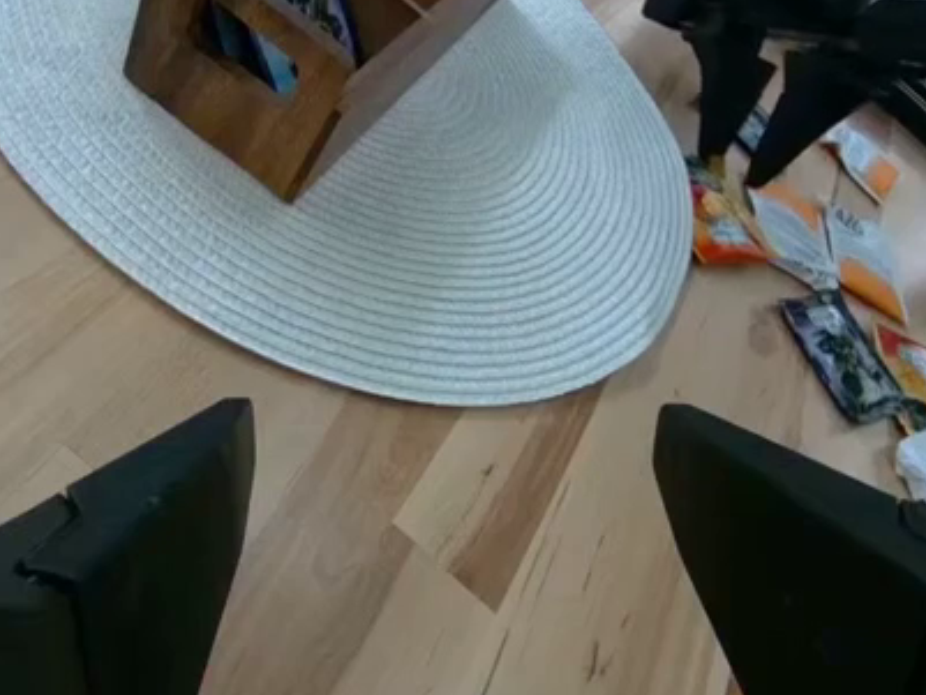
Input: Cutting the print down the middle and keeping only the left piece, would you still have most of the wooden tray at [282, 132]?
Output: yes
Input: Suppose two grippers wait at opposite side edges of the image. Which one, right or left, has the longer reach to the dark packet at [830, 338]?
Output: left
